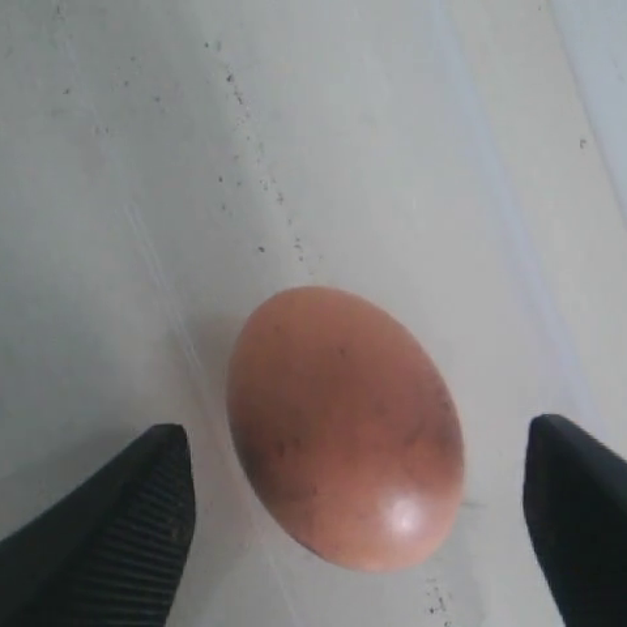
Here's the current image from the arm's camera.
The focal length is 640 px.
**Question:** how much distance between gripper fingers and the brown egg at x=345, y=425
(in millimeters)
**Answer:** 19 mm

